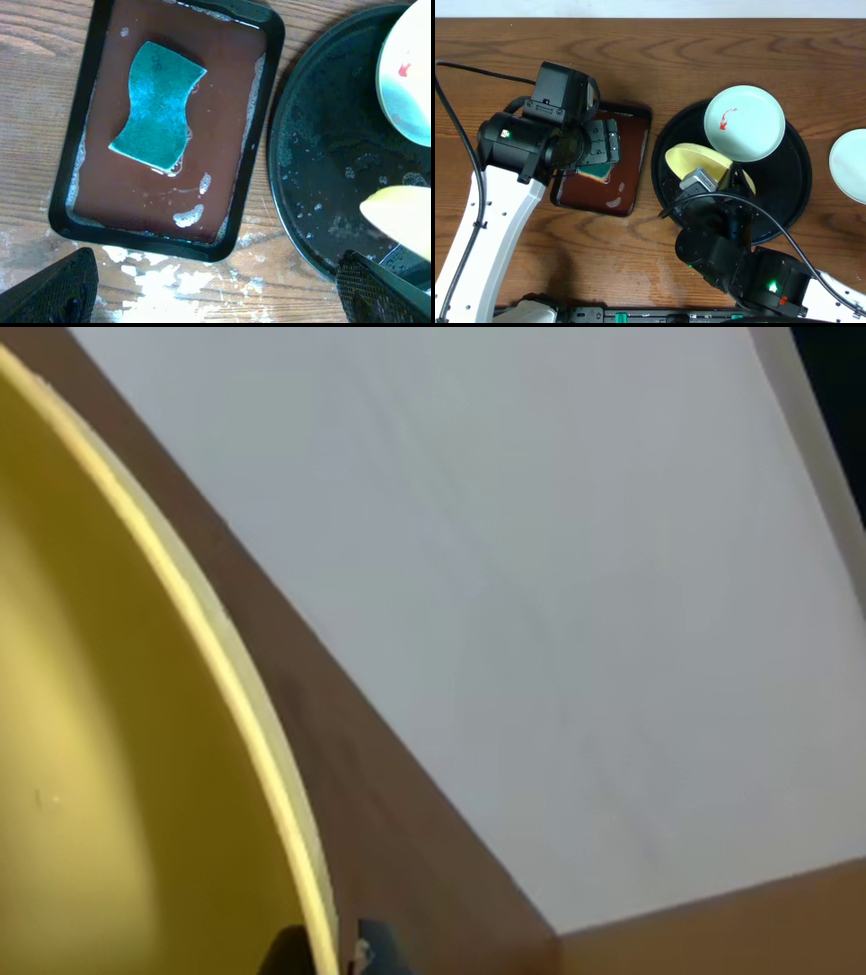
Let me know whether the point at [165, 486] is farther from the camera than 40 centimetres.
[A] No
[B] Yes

[B] Yes

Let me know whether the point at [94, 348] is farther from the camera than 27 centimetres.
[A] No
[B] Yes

[B] Yes

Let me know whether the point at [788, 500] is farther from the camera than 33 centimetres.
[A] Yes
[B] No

[A] Yes

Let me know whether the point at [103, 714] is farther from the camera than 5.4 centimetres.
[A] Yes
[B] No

[A] Yes

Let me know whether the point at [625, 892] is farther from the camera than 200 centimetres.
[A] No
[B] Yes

[A] No

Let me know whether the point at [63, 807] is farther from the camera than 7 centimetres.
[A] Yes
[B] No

[A] Yes

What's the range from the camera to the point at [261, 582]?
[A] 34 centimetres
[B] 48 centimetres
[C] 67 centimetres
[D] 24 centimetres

[C] 67 centimetres

